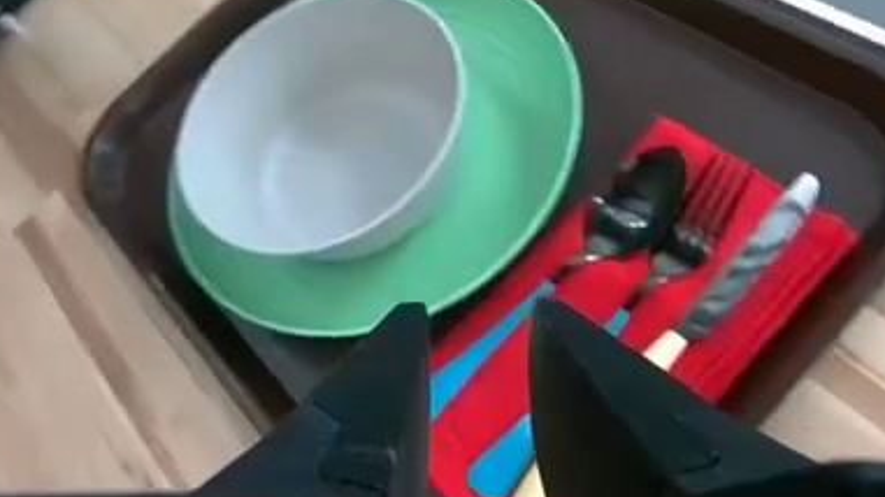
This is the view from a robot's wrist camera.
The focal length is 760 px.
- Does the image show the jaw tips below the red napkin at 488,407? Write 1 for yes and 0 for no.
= 0
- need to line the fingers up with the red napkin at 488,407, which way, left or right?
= right
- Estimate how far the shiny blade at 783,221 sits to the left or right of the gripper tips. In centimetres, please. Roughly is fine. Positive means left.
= -18
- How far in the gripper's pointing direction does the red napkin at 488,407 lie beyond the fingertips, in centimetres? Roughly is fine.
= 21
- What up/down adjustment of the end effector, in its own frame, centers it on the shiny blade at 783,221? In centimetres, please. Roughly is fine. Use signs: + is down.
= 8
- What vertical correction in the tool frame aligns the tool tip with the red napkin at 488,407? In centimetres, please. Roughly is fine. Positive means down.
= 17
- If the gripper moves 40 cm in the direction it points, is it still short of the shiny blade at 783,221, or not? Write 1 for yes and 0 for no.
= 0
